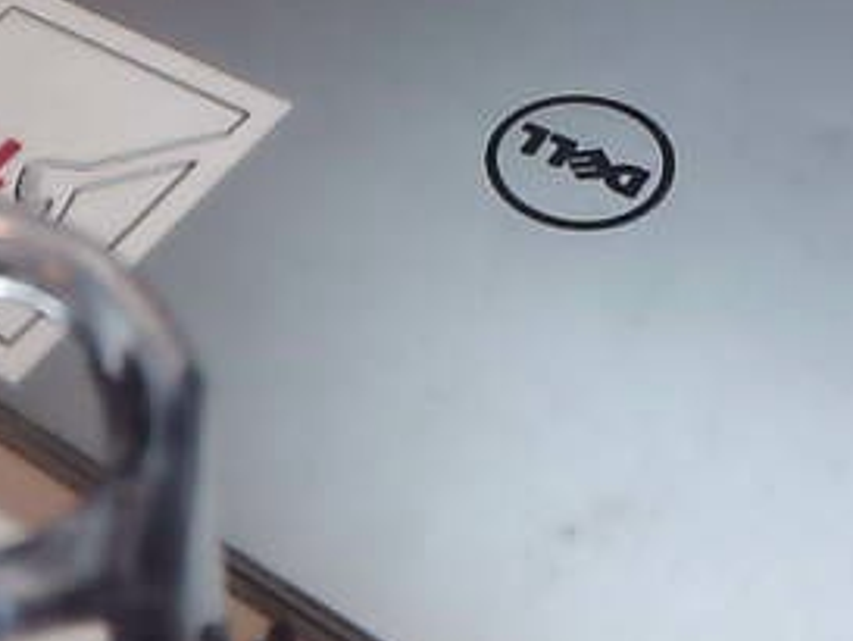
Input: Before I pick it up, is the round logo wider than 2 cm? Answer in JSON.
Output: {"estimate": true}
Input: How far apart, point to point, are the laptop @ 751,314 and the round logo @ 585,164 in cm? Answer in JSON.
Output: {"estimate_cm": 4.9}
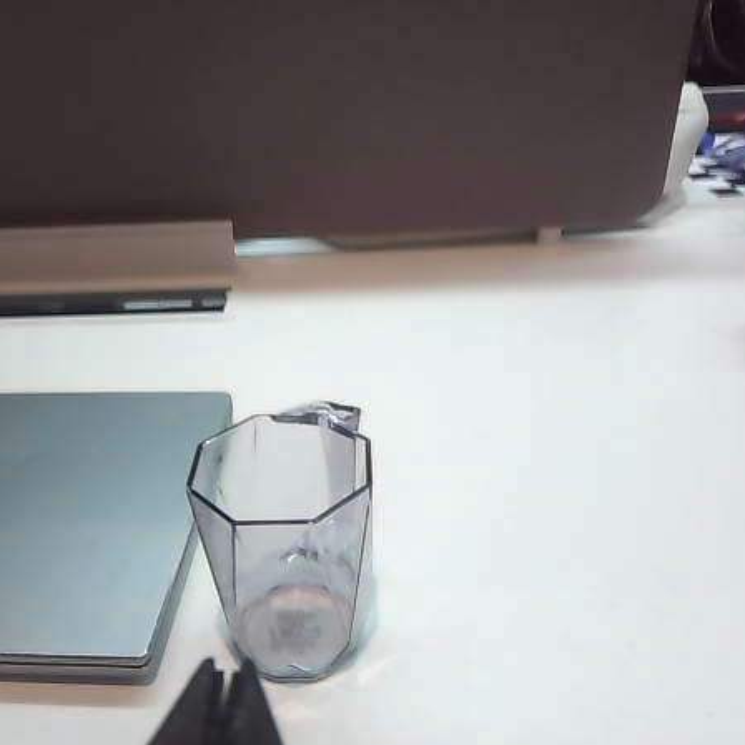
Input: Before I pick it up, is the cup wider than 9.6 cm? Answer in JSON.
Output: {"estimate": false}
